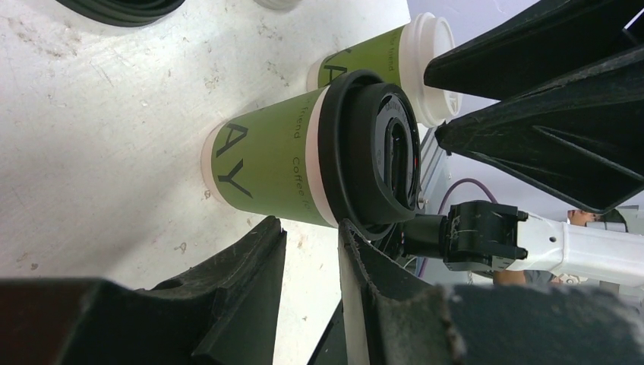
1. The spot at pixel column 559, row 147 and the spot at pixel column 206, row 115: how much farther off is the second one in meters? Answer in JSON.
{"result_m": 0.078}
2. Tell me if the spot at pixel column 46, row 169 is farther away than the spot at pixel column 216, row 48. Answer in JSON.
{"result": false}
3. In this photo, does the spot at pixel column 184, row 282 lie less than 0.03 m from the point the shot was taken from? Answer in JSON.
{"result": false}
